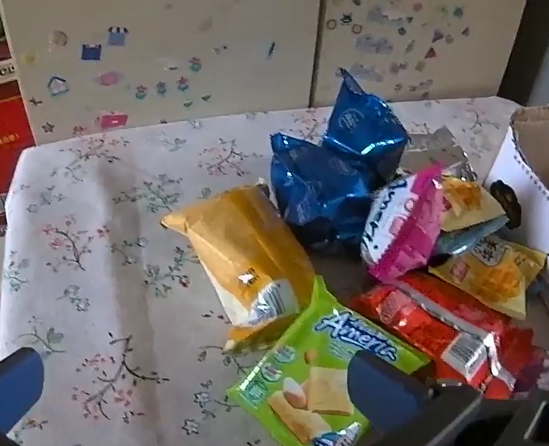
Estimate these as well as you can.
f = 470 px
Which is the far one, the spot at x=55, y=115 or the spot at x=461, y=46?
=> That's the spot at x=461, y=46.
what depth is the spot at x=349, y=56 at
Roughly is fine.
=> It's roughly 43 cm from the lens.
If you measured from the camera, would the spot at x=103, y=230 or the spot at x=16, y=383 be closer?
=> The spot at x=16, y=383 is in front.
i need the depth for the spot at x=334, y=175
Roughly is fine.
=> 29 cm or so.
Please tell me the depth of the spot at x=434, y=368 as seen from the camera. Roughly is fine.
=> 21 cm or so.
